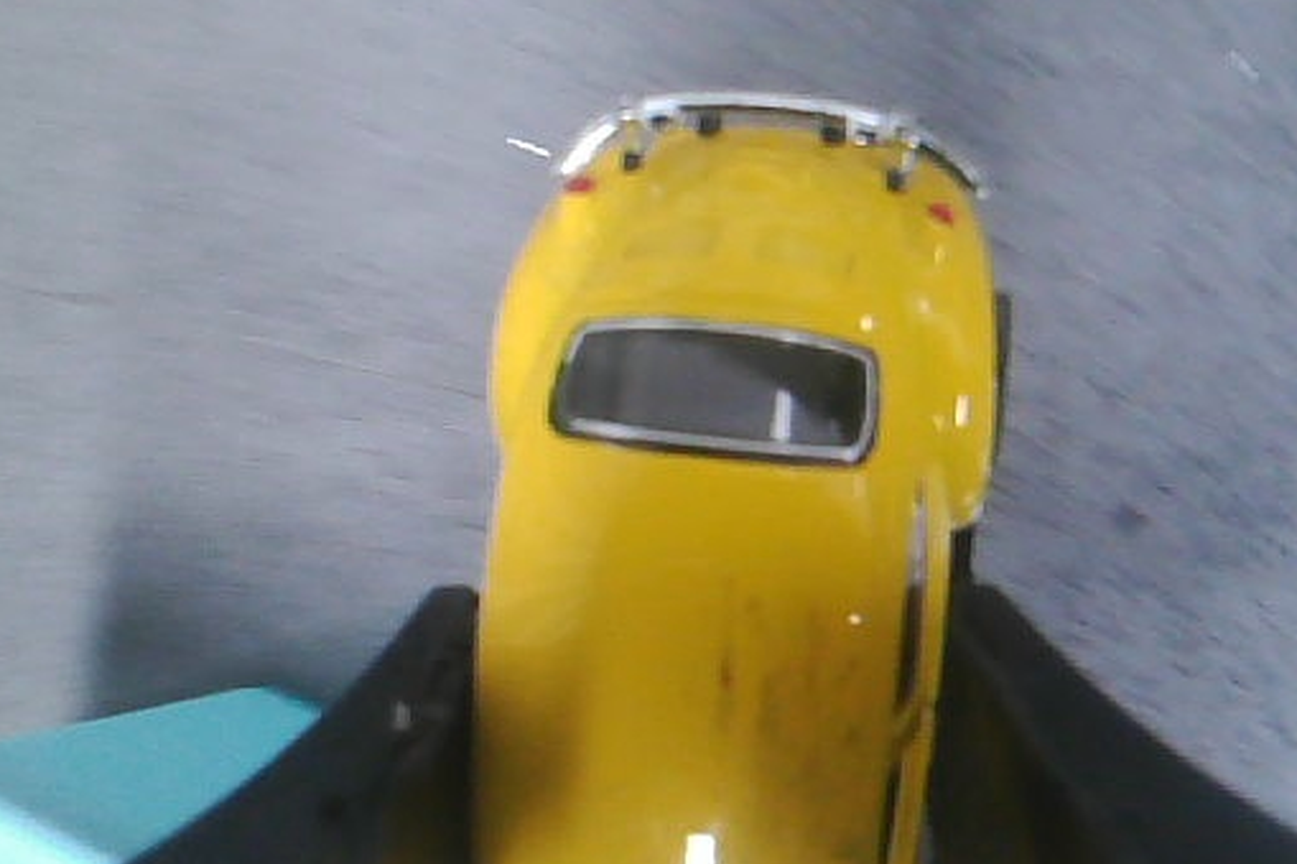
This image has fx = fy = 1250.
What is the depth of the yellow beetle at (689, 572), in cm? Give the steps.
Real size: about 3.7 cm
Edges: (487, 562), (945, 585)
Apparent size = sqrt((945 - 487)^2 + (585 - 562)^2) = 459 px
Distance = focal length * real size / apparent size = 1250 * 3.7 / 459 = 10.1 cm
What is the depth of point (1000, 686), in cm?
9.2
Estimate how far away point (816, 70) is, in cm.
28.3
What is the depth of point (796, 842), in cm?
9.3
